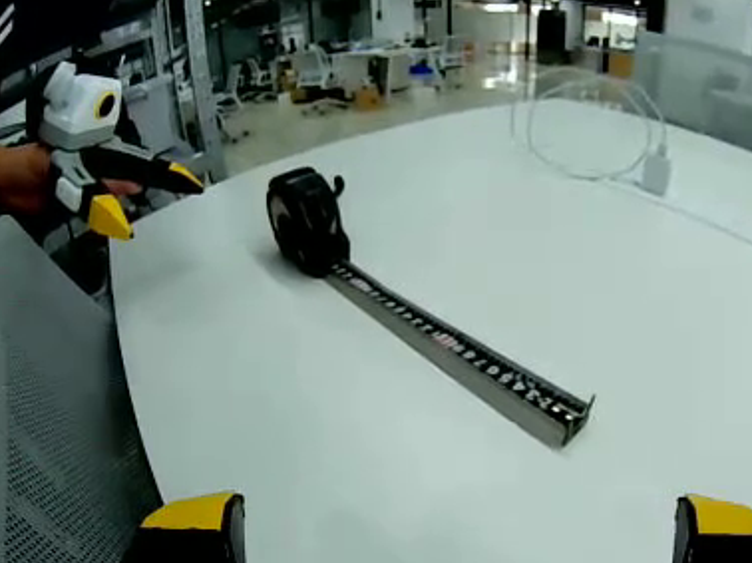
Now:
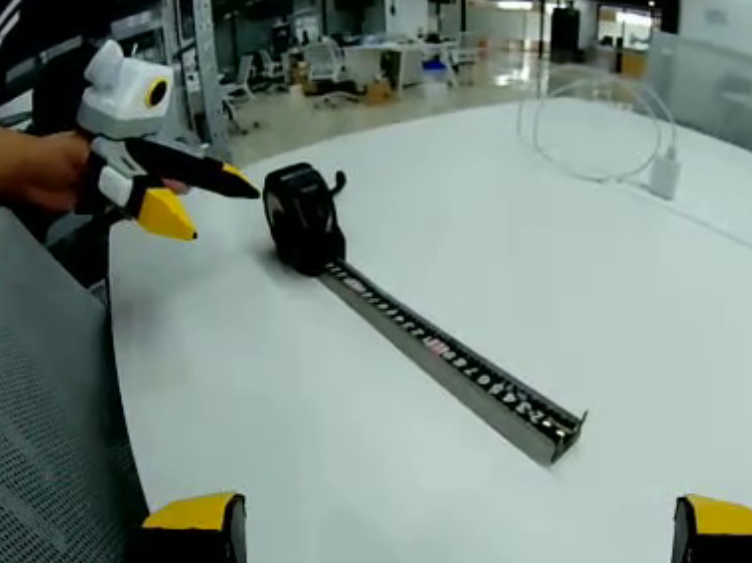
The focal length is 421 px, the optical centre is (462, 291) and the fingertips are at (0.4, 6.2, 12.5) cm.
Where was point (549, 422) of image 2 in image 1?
[558, 408]
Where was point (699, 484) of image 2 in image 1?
[698, 482]
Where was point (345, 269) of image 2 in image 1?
[350, 270]
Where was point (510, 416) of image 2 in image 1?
[520, 404]
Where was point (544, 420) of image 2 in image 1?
[553, 406]
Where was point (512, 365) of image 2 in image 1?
[518, 356]
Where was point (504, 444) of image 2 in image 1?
[513, 431]
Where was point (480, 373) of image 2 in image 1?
[489, 364]
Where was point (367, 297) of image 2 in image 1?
[374, 296]
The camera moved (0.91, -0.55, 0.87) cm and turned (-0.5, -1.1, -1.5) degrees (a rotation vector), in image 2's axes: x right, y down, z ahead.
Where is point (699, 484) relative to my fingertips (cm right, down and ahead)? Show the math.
Same point in image 1: (698, 482)
Lens distortion: too large to triangulate
Estimated depth ~ 18.3 cm
Right of the camera ~ 12.7 cm
Down from the camera ~ 10.3 cm
From the fingertips = (right, down, depth) - fingertips = (12.7, 10.3, 18.3) - (0.4, 6.2, 12.5) = (12.3, 4.1, 5.8) cm
If I closed now, would that point be between the fingertips? no
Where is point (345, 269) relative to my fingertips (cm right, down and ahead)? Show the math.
Same point in image 1: (350, 270)
Lens distortion: too large to triangulate
Estimated depth ~ 33.4 cm
Right of the camera ~ -9.5 cm
Down from the camera ~ -1.8 cm
From the fingertips = (right, down, depth) - fingertips = (-9.5, -1.8, 33.4) - (0.4, 6.2, 12.5) = (-9.9, -8.0, 20.9) cm
If I closed now, would that point be between the fingertips? no
